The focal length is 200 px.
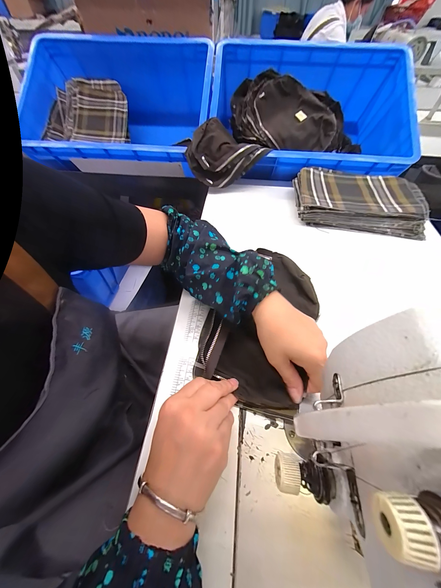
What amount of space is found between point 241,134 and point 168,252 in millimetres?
496

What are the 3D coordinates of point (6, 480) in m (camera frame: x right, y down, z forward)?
(-0.202, 0.176, 0.191)

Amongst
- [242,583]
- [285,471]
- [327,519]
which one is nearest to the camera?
[285,471]

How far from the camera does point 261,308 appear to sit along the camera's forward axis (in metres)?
0.246

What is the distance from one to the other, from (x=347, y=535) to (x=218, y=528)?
0.126 meters

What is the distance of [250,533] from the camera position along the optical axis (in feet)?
0.645

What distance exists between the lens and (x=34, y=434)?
224mm

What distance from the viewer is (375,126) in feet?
2.078

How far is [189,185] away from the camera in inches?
23.63

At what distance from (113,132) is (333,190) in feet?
2.109

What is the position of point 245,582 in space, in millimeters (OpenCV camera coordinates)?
(22, 261, 182)

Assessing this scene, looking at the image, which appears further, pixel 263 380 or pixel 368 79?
pixel 368 79

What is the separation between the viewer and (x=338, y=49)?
0.546 meters

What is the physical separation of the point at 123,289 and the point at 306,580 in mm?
793

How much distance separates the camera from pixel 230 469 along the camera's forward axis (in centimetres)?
22.6

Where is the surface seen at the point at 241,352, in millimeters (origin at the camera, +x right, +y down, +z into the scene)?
(30, 82, 287)

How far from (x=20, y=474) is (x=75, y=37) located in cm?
96.0

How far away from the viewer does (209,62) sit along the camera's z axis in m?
0.519

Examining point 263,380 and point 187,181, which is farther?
point 187,181

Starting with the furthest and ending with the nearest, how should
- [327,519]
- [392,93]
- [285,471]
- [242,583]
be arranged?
[392,93] > [327,519] > [242,583] > [285,471]

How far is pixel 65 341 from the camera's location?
0.862ft

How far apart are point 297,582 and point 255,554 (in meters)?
0.041

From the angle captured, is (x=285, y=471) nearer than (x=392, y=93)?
Yes
